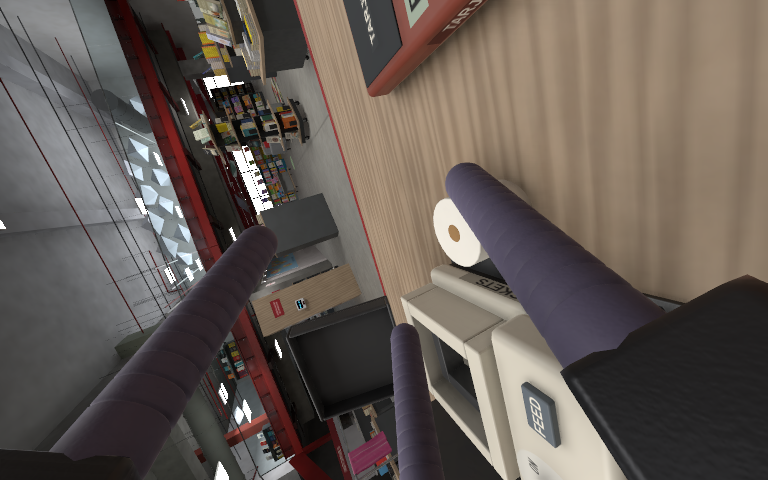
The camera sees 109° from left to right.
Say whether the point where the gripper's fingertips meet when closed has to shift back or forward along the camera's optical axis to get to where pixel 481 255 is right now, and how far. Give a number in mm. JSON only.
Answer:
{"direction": "forward", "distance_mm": 67}

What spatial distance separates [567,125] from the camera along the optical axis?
172mm

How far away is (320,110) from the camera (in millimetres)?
4000

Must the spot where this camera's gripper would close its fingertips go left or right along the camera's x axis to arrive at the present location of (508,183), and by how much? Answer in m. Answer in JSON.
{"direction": "right", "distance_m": 0.106}

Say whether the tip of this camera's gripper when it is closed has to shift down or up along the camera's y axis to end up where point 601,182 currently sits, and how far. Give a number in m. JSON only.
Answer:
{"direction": "up", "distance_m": 0.043}

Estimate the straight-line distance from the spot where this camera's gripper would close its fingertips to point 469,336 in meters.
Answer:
0.131

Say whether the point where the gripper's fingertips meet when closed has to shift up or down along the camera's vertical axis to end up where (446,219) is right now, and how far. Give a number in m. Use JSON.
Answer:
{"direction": "up", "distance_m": 0.025}

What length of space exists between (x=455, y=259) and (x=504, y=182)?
0.248ft

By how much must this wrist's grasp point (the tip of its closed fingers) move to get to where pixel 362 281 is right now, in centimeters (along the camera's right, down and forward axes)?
(-43.5, 84.1, 542.9)

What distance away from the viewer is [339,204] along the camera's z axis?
16.489 feet

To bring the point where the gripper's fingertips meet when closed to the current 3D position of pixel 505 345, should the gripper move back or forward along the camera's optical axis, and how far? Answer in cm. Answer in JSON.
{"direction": "forward", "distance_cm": 4.4}

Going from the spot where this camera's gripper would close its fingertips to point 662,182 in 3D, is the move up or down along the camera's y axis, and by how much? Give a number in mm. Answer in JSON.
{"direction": "up", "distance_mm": 37}

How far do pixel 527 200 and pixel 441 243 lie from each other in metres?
0.078

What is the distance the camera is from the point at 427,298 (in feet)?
0.992

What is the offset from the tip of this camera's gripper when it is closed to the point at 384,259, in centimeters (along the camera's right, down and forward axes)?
(0.5, 3.7, 47.9)

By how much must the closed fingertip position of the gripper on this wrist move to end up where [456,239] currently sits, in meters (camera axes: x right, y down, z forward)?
(0.064, -0.008, 0.084)

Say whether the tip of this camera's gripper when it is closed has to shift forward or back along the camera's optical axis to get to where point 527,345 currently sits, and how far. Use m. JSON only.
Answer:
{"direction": "forward", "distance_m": 0.033}

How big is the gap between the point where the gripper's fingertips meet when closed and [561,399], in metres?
0.133

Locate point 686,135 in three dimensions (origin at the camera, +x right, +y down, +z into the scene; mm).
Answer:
(141, -49, 127)

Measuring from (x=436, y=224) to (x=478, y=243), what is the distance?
53mm
